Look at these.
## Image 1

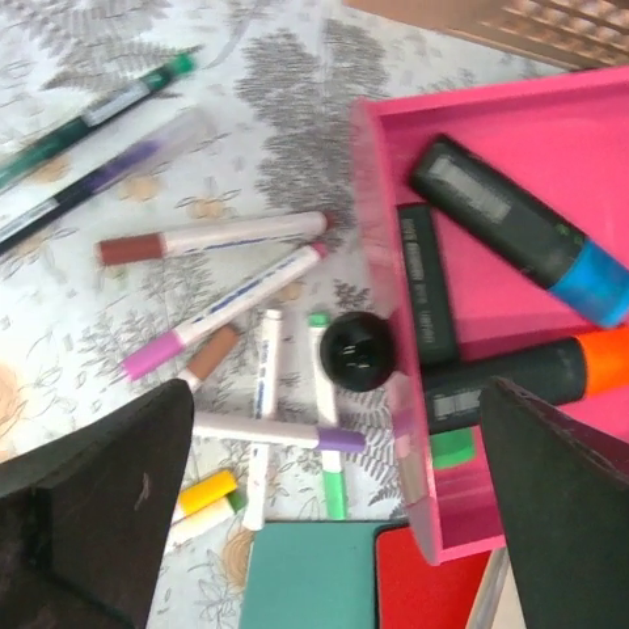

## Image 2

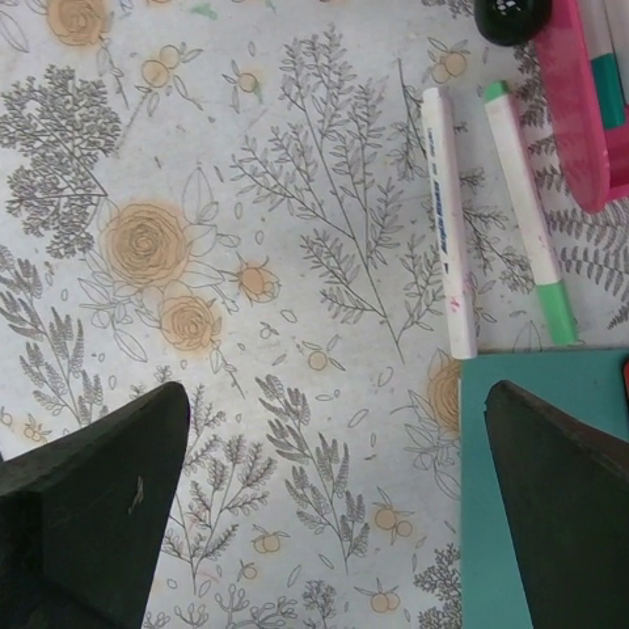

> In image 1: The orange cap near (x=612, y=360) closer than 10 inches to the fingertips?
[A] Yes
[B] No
[A]
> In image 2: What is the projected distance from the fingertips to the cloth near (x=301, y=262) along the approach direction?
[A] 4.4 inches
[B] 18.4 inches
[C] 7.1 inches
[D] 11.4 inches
[A]
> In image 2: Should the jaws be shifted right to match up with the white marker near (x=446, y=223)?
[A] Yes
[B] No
[A]
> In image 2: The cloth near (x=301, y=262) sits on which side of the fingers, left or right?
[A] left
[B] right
[A]
